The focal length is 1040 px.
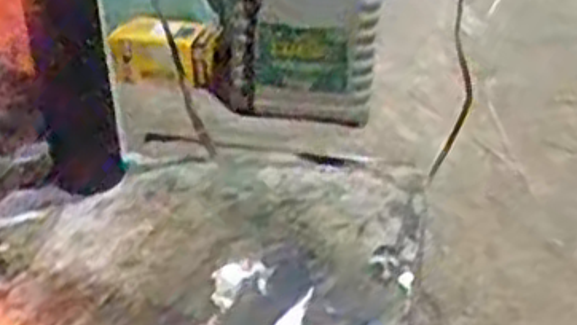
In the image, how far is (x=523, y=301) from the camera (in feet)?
4.096

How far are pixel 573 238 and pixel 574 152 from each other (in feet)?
0.400

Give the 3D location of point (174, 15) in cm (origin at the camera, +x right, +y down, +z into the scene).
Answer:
(-14.8, -19.1, 135.2)

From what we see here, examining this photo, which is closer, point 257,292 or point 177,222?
point 257,292

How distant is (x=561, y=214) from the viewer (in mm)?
1315

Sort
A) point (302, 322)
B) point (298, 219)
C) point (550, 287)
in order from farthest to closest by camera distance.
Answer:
1. point (550, 287)
2. point (298, 219)
3. point (302, 322)

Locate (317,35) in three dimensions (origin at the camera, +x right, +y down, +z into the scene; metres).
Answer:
(0.033, -0.143, 1.179)

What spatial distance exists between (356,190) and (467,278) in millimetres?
532

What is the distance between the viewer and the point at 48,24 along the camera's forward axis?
0.759 m

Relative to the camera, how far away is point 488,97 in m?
1.364

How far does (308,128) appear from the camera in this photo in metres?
1.242

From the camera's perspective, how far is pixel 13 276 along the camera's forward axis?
69.9cm

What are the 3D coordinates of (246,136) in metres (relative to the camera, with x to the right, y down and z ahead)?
(-0.050, -0.031, 1.231)

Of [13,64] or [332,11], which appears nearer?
[13,64]

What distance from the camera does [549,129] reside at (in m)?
1.354

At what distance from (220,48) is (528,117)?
41.3cm

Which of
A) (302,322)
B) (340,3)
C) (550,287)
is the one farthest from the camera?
(550,287)

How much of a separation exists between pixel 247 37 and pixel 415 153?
26.9 centimetres

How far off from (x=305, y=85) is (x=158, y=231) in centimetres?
46.5

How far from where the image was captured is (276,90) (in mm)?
1227

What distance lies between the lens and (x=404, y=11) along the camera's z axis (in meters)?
1.483

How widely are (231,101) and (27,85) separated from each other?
469mm
